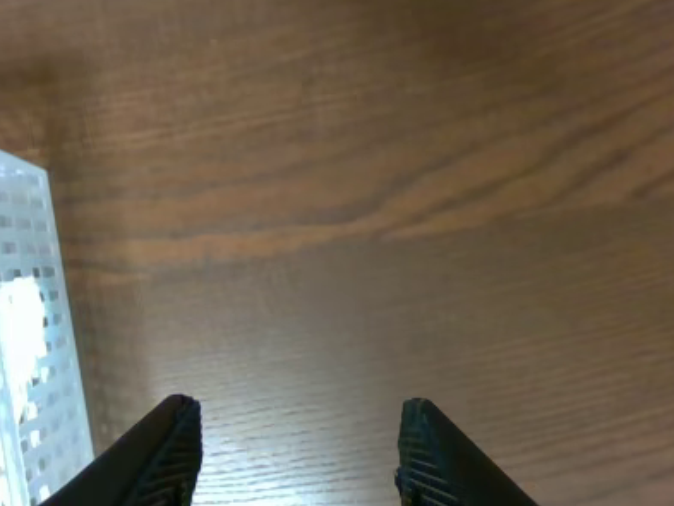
- The spot at (587, 342) and the spot at (179, 208): distance, in mm?
- 250 millimetres
- The spot at (371, 373) and the spot at (225, 163): distance, in mm?
- 150 millimetres
- The spot at (439, 277) and the spot at (673, 304): distance, in mm?
- 132 millimetres
- Guess how far the spot at (179, 208) is from the lens. Answer in mm.
- 328 millimetres
- Is the spot at (134, 491) farther from the camera than the spot at (673, 304)?
- no
- How far is the spot at (587, 342) from me, looking through this camera, in mm?
- 330 millimetres
- The spot at (371, 373) is how far from the camera, in mm?
- 329 millimetres
